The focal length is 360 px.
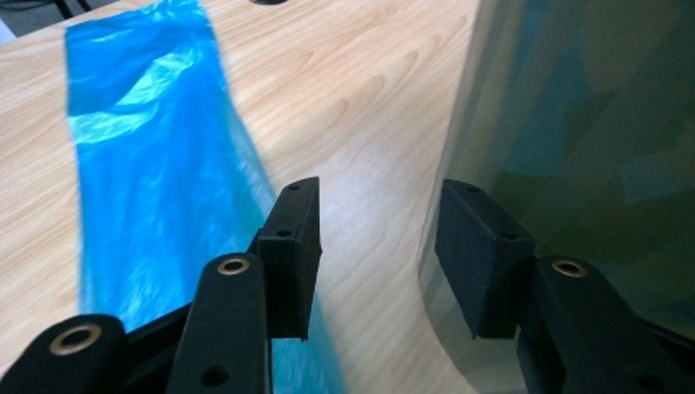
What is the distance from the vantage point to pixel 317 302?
0.187 meters

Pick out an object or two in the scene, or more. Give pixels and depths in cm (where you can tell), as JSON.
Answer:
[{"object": "green bucket", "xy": [590, 140]}, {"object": "blue plastic bag", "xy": [154, 173], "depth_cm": 22.7}]

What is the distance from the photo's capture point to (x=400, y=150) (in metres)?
0.248

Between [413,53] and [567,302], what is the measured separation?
11.48 inches

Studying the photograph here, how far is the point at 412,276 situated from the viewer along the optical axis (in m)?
0.197

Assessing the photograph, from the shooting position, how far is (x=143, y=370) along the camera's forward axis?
0.200ft

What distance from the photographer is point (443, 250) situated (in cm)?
10.1

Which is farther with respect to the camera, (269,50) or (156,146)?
(269,50)

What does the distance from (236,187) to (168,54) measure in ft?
0.505

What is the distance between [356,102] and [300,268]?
0.216m

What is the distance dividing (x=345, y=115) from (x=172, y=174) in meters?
0.125

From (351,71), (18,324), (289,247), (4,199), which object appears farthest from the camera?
(351,71)

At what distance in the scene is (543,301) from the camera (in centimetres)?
6.5

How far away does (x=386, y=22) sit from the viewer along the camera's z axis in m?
0.338

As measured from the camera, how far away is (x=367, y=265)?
0.655 feet

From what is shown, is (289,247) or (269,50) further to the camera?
(269,50)

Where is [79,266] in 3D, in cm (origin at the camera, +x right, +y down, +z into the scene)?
(-14.5, 3.8, 19.1)

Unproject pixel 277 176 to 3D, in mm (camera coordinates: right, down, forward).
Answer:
(-45, -14, 231)
